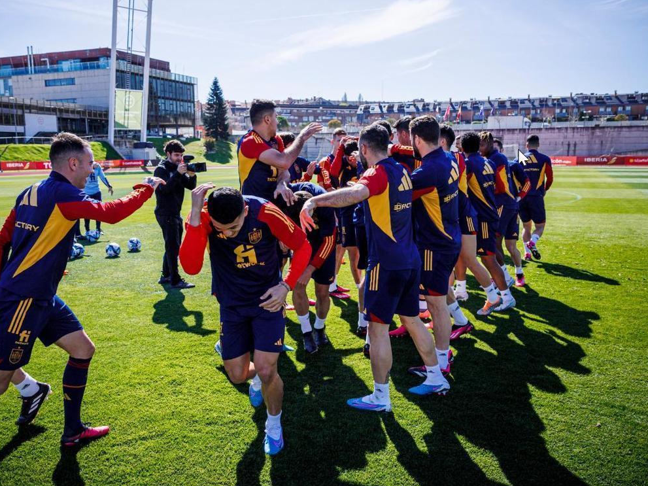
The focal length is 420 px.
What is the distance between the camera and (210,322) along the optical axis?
6.83 meters

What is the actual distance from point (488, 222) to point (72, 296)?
770 centimetres

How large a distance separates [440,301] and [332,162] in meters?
4.12

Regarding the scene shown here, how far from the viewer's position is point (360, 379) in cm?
514

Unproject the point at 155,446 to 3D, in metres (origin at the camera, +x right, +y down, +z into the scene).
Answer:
(-1.56, 1.88, 3.88)

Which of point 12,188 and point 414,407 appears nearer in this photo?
point 414,407

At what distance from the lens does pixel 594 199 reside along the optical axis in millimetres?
21585

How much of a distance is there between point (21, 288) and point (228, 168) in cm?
5357

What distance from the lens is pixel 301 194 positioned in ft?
18.1

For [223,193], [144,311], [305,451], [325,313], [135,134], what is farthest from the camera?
[135,134]

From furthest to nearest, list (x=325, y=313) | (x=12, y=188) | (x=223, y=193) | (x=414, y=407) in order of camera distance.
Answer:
1. (x=12, y=188)
2. (x=325, y=313)
3. (x=414, y=407)
4. (x=223, y=193)

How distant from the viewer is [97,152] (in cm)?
5431

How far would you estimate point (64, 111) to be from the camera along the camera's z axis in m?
68.3

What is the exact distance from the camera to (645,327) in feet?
21.2

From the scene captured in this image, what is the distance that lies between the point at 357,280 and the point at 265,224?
4028 mm

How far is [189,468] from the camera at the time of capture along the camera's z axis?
11.9ft

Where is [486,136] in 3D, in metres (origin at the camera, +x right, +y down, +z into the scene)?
(2.92, -1.91, 7.65)

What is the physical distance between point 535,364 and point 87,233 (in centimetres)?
1256

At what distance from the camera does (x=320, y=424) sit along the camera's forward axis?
4268mm

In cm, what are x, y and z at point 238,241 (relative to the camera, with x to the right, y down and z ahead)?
(-76, -2, 374)

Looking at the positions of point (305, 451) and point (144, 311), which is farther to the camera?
point (144, 311)

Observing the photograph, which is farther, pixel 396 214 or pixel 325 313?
pixel 325 313

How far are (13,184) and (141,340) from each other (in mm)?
30691
